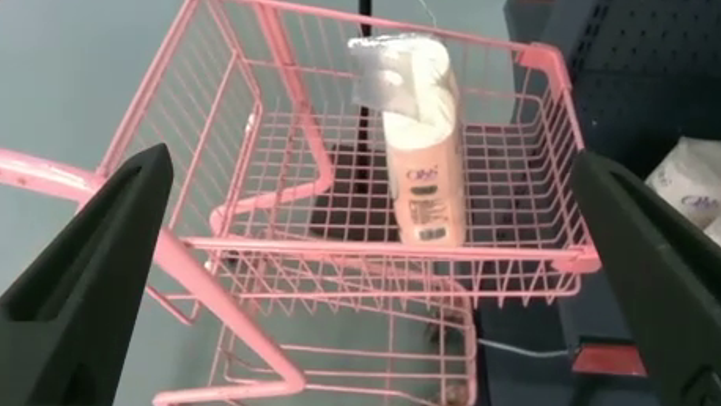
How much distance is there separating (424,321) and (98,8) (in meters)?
1.637

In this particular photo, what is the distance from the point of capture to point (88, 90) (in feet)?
5.323

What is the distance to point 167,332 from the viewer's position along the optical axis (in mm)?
1117

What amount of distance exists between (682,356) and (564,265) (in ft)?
1.334

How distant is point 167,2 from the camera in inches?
74.12

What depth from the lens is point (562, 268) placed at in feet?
1.555

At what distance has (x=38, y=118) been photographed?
1.543 m

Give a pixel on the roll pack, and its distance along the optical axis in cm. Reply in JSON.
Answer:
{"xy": [424, 147], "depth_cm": 46.2}

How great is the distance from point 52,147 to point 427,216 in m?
1.383

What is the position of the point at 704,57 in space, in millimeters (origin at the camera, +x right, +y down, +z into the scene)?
(420, -179, 648)

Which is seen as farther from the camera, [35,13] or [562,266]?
[35,13]

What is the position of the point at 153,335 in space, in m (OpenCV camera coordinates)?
(-0.453, 0.290, 1.113)

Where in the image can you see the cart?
(227, 84)

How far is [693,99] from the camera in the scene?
698 mm

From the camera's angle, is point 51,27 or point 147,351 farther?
point 51,27

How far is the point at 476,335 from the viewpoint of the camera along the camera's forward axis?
1.023 meters

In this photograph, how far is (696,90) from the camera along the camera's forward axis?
0.687 m

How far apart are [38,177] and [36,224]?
1144mm

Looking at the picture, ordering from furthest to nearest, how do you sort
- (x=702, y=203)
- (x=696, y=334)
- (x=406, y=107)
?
(x=702, y=203), (x=406, y=107), (x=696, y=334)
